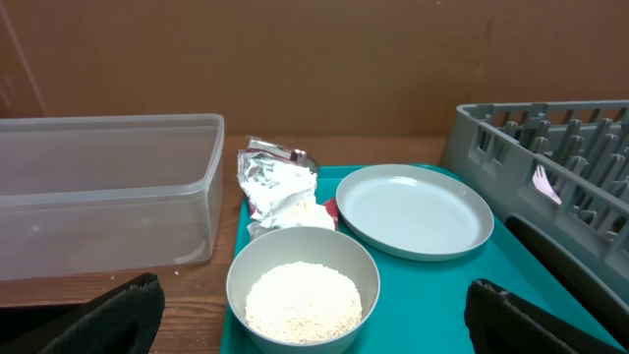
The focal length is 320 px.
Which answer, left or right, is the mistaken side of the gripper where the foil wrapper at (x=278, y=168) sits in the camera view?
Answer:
right
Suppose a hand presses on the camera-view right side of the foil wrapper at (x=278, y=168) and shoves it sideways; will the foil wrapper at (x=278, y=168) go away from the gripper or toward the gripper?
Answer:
away from the gripper
